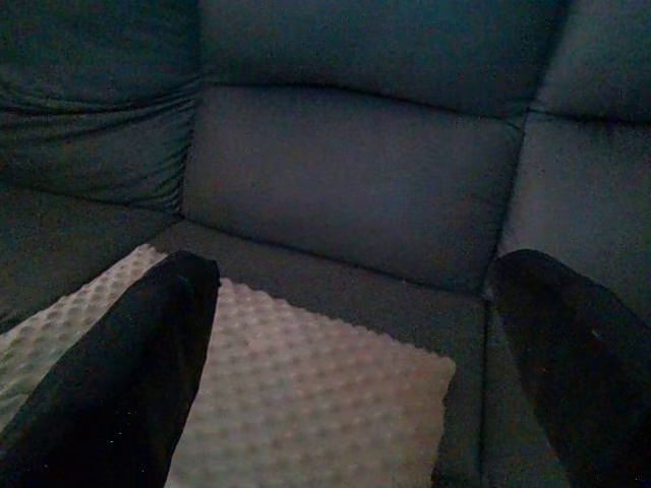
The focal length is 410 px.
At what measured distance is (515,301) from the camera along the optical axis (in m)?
0.091

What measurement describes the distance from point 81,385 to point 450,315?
1.843 ft

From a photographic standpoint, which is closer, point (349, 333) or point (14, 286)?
point (349, 333)

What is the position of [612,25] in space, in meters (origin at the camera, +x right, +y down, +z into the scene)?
(0.336, -0.256, 0.485)

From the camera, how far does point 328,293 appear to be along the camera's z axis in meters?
0.586

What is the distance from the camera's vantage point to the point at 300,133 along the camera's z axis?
0.647 m

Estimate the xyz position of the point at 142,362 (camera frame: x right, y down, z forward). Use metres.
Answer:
(-0.028, 0.018, 0.063)

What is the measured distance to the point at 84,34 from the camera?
25.74 inches

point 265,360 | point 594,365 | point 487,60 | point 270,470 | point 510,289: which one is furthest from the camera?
point 487,60

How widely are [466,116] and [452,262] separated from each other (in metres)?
0.213

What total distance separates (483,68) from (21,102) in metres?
0.759

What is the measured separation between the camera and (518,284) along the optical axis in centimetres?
9.0

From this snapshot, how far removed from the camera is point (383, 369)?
389 mm

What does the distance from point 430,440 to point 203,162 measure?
1.849 feet

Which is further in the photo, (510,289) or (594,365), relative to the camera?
(510,289)

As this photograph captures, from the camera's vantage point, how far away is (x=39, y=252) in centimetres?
62.2

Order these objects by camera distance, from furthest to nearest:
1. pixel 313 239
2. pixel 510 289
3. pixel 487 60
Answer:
pixel 313 239, pixel 487 60, pixel 510 289

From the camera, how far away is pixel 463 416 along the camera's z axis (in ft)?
1.436

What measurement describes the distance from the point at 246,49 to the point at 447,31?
0.994ft

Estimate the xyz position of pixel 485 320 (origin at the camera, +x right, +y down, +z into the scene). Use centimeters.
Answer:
(22.1, 10.9, 57.5)

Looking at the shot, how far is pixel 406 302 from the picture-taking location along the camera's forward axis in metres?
0.585

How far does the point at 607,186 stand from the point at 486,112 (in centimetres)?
18.5

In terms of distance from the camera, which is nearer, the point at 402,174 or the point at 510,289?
the point at 510,289
